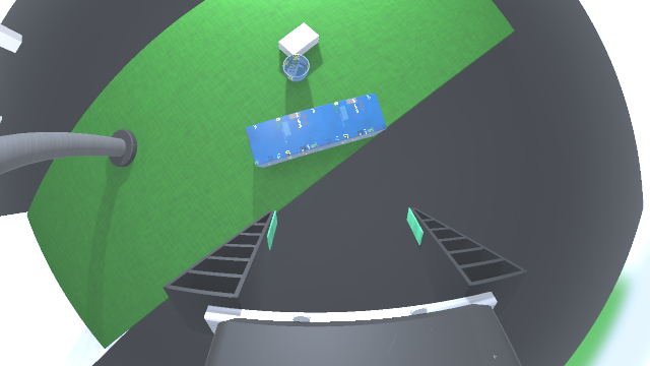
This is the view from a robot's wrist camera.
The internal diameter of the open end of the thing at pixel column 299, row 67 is 5.0 centimetres.
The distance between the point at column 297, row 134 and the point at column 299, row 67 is 18.6 centimetres.
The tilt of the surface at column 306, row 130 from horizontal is 0°.
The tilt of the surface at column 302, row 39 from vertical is 89°.
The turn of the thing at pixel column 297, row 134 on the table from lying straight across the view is 16°.
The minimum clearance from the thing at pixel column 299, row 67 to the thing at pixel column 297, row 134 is 8.3 centimetres.
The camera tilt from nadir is 6°.
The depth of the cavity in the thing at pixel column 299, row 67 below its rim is 3.6 centimetres.
